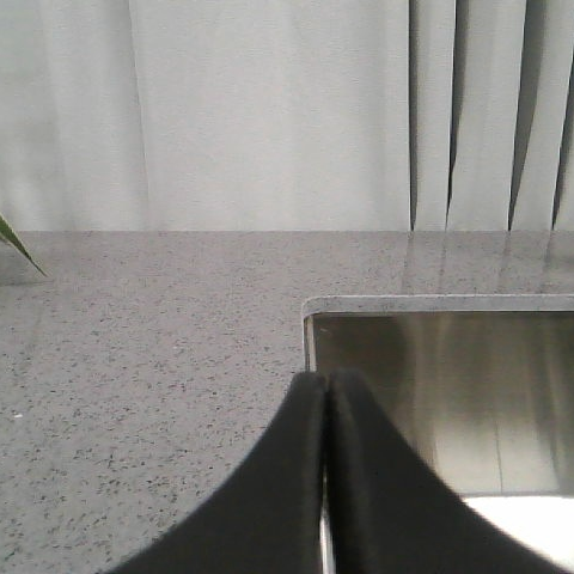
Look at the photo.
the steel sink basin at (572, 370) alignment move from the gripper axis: right by 20 cm and down by 18 cm
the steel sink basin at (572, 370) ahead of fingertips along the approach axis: 30 cm
